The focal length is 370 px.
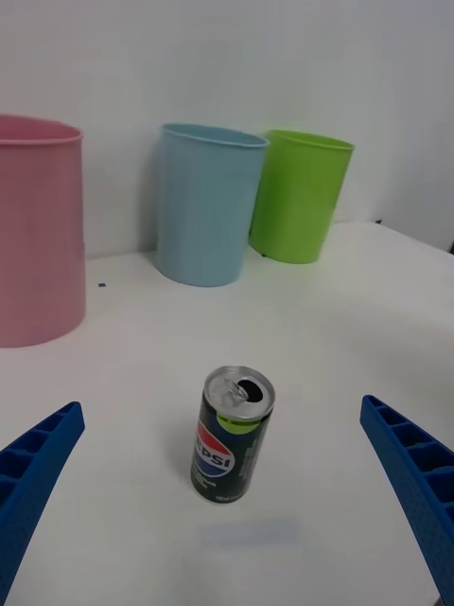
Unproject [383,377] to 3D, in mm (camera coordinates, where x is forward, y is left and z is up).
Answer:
(465, -198, -91)

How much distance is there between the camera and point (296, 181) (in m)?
0.666

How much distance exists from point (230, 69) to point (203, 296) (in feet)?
1.233

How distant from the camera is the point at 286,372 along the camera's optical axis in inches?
17.74

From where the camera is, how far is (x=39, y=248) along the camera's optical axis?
38.3 cm

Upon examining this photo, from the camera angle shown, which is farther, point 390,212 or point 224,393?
point 390,212

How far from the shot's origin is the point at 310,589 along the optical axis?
0.254 meters

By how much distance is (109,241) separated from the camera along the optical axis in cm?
64.8

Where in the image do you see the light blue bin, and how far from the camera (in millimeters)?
(206,204), 541 millimeters

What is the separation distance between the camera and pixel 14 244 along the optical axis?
14.41 inches

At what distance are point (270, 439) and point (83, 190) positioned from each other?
0.462 m

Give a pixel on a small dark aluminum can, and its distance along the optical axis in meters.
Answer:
(234, 448), 0.262 meters

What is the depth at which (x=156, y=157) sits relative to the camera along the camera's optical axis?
0.614 metres

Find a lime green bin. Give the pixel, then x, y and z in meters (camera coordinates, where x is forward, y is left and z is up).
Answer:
(298, 195), at (0.678, -0.133, 0.200)

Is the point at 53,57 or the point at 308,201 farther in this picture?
the point at 308,201

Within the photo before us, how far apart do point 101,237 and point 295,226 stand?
13.96 inches

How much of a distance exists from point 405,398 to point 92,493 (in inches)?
13.84

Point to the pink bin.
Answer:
[37,232]

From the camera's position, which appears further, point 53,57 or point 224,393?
point 53,57

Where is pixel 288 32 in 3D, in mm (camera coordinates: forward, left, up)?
(627, -106, 464)

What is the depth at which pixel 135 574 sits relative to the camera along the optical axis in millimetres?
248
